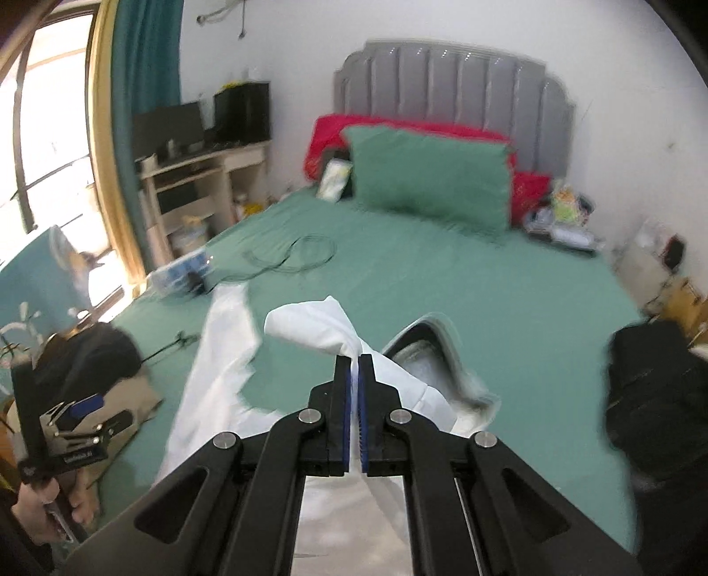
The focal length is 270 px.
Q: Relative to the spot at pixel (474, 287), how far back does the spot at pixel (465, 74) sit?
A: Around 41.5 cm.
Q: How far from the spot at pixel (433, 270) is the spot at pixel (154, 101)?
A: Around 192.2 cm.
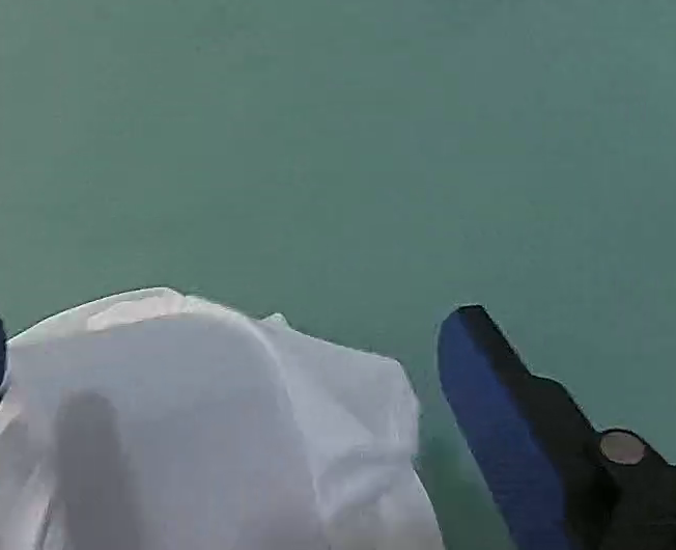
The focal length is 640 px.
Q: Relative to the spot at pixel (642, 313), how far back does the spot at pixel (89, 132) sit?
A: Around 9.1 cm.
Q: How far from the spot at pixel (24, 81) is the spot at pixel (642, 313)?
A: Around 41.5 cm.
